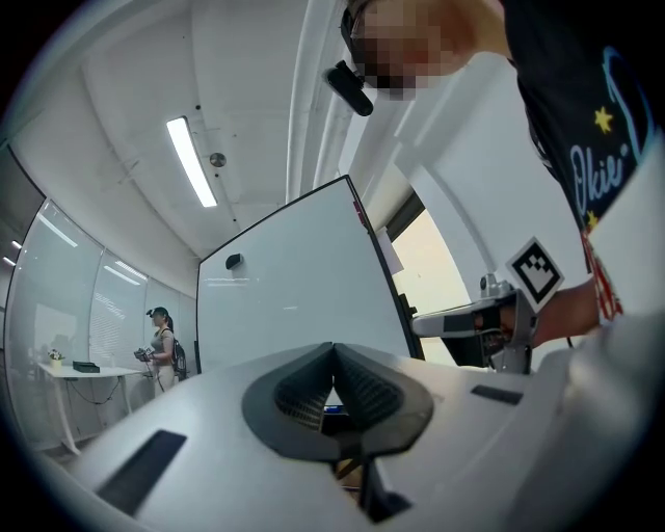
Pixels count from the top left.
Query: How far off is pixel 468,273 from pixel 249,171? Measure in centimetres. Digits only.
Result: 275
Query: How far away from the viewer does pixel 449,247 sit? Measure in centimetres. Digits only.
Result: 52
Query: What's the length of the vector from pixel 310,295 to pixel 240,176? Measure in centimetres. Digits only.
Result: 247
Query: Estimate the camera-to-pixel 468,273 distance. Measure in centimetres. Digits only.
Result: 46
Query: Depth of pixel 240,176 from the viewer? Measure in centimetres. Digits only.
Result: 202
